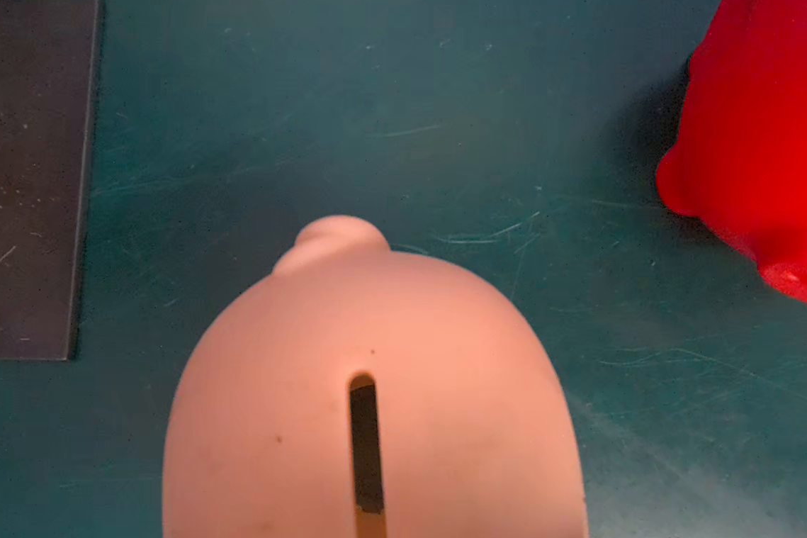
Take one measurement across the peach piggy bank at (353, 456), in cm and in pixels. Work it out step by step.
Physical size ≈ 8.1 cm
Edge pixels: (165, 456), (577, 456)
Size in the image = 577 - 165 = 412 px
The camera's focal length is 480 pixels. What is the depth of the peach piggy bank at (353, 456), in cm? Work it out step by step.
Distance = focal length * physical size / size in the image = 480 * 8.1 / 412 = 9.4 cm
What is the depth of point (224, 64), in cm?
19.6
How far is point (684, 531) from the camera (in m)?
0.173
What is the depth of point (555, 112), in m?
0.191
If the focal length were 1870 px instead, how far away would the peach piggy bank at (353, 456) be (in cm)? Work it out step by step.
Distance = focal length * physical size / size in the image = 1870 * 8.1 / 412 = 36.8 cm
